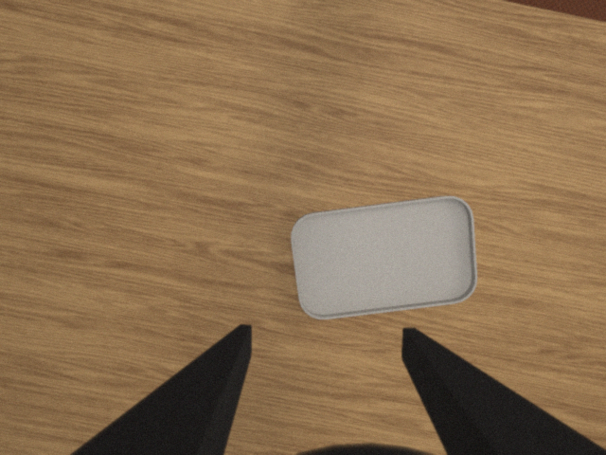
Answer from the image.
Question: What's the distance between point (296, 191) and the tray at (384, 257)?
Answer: ~0.124 metres

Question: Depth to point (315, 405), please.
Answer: ~0.454 metres

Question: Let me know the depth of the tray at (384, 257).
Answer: ~0.425 metres

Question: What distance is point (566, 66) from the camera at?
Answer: ~0.400 metres

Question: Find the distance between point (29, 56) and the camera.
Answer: ~0.398 metres

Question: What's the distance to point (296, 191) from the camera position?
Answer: ~0.418 metres

